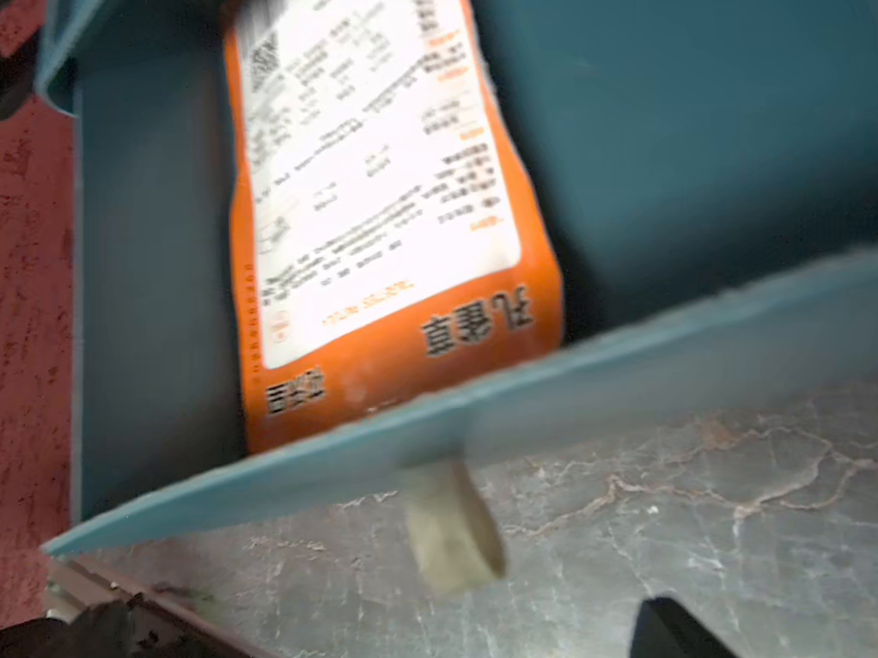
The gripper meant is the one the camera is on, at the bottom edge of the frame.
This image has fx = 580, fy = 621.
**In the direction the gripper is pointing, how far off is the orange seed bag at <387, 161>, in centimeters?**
About 9.6 centimeters.

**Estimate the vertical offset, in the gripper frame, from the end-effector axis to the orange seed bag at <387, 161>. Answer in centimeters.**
5.1 centimeters up.

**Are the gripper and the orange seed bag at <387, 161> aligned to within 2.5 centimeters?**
No.

